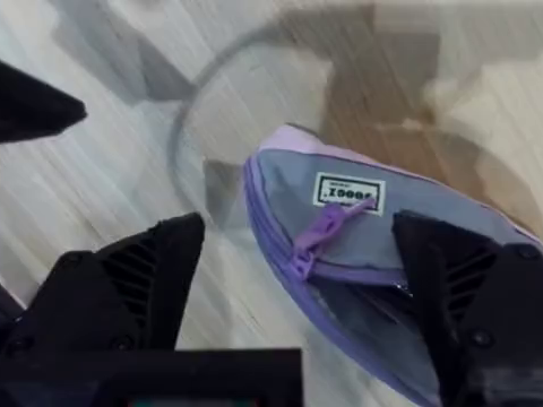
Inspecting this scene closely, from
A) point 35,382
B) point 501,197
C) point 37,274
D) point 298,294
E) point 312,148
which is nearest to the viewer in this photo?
point 35,382

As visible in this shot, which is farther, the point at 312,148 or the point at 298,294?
the point at 312,148

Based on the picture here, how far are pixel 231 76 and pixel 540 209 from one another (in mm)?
225

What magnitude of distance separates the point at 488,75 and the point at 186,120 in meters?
0.196

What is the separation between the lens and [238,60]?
10.40 inches

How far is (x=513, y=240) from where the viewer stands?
249 mm

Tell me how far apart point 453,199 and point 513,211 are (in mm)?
62

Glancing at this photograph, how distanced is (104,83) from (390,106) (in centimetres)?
19.0

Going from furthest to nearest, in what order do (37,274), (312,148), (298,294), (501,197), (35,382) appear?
(37,274) > (501,197) > (312,148) > (298,294) > (35,382)

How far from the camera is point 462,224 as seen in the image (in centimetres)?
24.1

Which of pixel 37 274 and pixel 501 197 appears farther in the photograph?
pixel 37 274

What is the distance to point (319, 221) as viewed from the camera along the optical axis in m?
0.211

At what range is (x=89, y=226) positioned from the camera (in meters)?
0.330

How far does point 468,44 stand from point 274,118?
0.127 metres

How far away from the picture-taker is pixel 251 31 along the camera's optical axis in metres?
0.256

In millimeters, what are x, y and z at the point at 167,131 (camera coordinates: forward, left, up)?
(290, 71, 50)

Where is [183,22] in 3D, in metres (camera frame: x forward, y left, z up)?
(0.260, 0.054, 0.114)

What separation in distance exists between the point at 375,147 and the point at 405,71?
51 mm

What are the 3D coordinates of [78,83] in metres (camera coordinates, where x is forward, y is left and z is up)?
(0.286, 0.130, 0.081)

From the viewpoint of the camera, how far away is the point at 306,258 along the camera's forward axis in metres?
0.202

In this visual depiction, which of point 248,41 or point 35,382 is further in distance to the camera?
point 248,41

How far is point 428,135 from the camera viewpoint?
264 mm

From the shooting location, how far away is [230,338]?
0.354 meters
